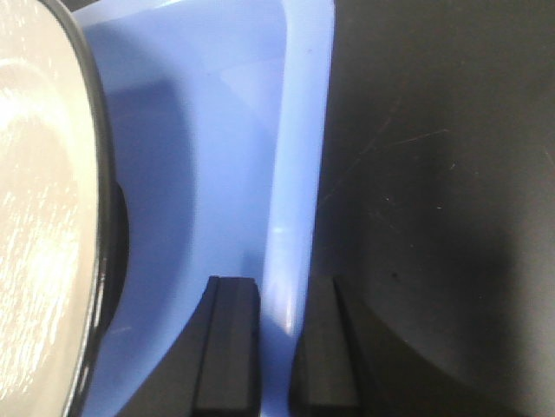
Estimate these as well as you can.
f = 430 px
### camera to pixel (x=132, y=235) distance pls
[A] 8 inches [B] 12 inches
[A] 8 inches

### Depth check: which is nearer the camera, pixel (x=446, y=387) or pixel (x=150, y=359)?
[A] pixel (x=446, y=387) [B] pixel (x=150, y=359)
[A] pixel (x=446, y=387)

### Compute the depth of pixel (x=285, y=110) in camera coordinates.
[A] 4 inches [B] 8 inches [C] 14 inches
[A] 4 inches

